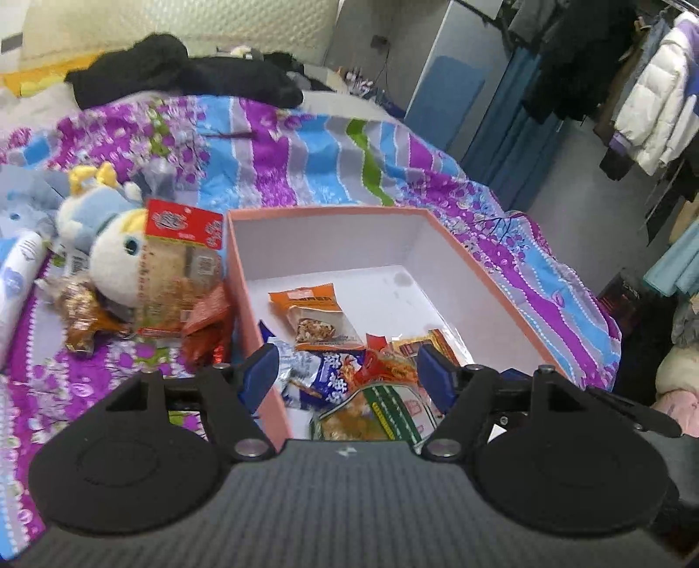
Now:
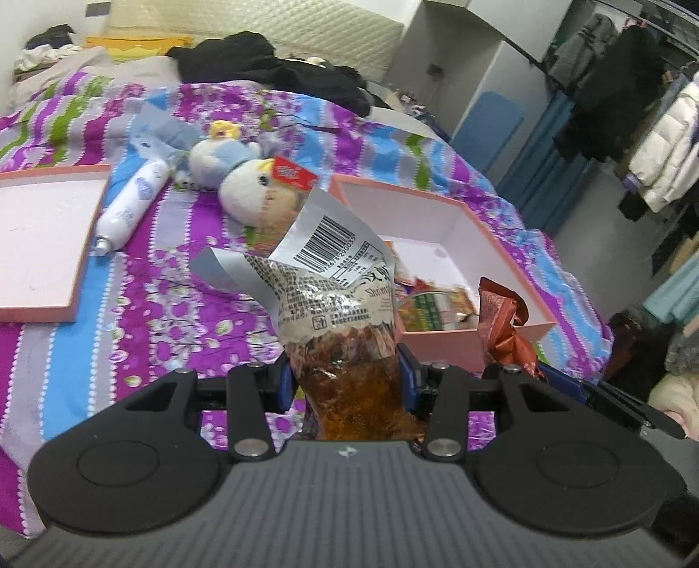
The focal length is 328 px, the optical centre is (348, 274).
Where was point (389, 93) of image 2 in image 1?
[330, 73]
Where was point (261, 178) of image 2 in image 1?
[129, 244]
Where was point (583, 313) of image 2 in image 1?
[586, 311]
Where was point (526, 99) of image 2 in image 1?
[484, 60]
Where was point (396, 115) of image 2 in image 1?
[336, 98]
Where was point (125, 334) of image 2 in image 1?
[23, 489]
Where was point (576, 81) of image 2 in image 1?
[540, 34]
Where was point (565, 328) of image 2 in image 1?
[569, 341]
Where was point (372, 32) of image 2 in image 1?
[305, 10]
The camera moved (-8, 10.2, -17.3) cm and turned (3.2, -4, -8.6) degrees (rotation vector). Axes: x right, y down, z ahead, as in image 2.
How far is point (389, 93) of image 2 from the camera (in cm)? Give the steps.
In image 1: (330, 73)
Lens distortion: too large to triangulate
Depth by eye: about 170.1 cm
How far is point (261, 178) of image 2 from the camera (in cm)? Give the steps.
In image 1: (129, 244)
Lens distortion: too large to triangulate
Depth by eye: about 49.7 cm
